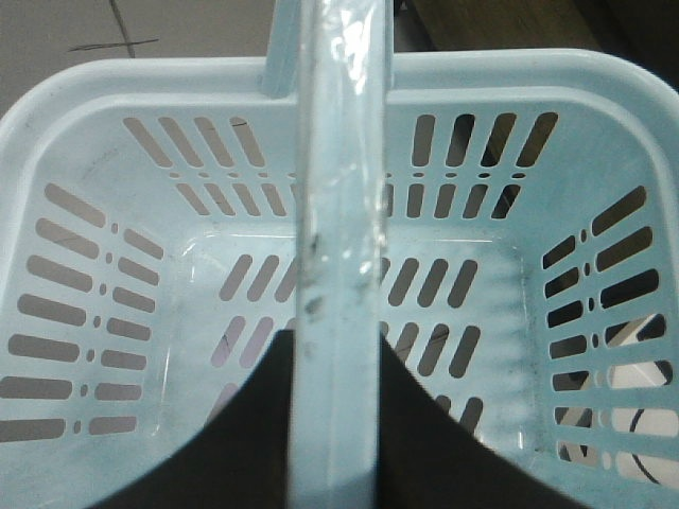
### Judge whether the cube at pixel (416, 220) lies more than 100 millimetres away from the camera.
I don't see any cube in this image.

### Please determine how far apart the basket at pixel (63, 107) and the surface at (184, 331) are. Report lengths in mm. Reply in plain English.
They're about 157 millimetres apart.

